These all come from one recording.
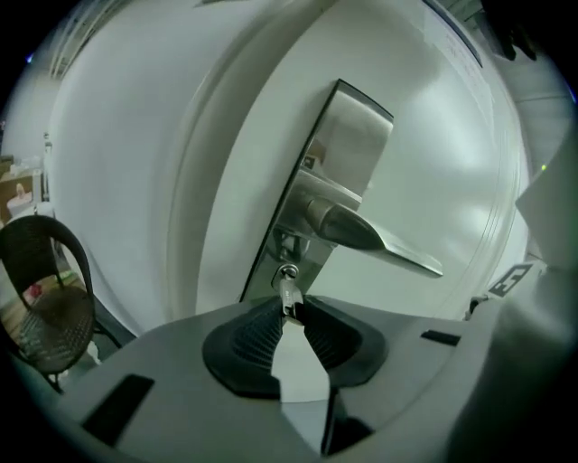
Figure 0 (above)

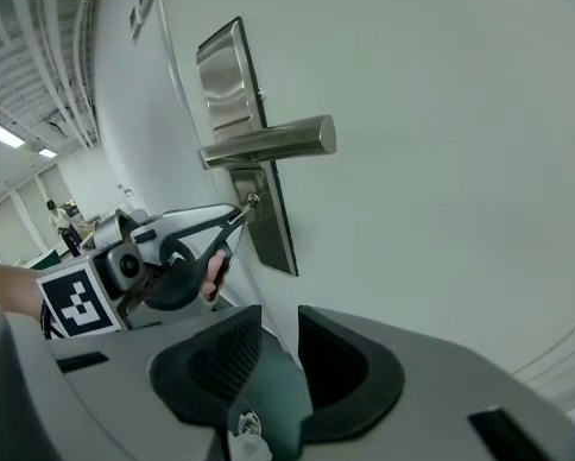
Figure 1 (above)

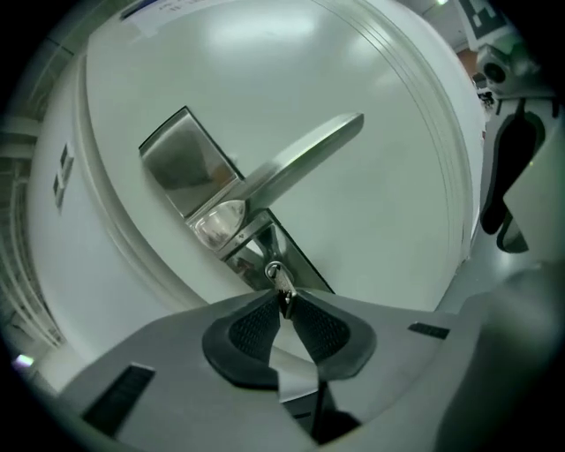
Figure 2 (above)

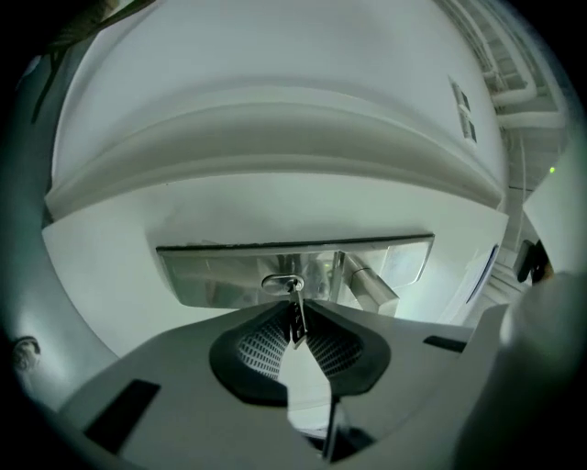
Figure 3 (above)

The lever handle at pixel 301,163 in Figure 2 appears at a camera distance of 68 mm.
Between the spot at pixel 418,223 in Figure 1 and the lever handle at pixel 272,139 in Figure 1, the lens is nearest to the lever handle at pixel 272,139 in Figure 1.
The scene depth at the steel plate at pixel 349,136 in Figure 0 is 98 mm.
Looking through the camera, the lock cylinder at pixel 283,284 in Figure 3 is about 131 mm away.
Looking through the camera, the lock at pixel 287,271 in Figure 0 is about 134 mm away.
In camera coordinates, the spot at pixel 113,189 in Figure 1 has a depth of 2966 mm.
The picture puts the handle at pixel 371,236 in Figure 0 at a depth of 67 mm.
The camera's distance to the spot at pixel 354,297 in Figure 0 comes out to 171 mm.
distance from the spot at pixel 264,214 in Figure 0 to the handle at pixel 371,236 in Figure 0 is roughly 89 mm
